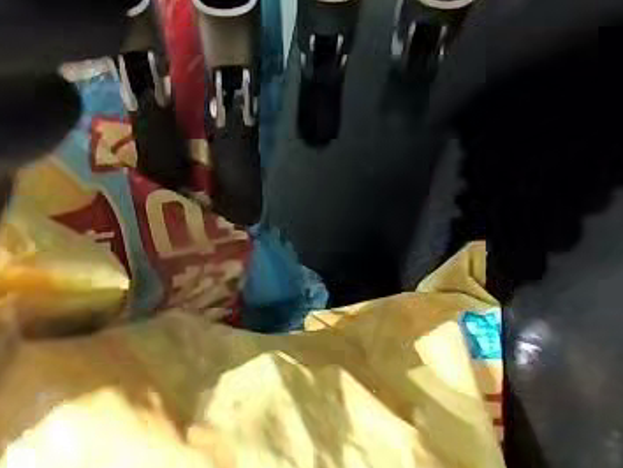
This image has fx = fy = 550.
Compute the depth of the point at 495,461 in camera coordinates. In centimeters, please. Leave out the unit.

11.2

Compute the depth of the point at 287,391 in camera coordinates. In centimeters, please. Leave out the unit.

10.6

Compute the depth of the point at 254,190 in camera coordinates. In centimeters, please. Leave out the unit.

14.3

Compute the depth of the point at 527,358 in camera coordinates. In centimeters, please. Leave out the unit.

14.2

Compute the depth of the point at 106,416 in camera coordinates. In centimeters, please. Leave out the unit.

9.2

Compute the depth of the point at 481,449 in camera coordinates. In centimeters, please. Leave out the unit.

11.3

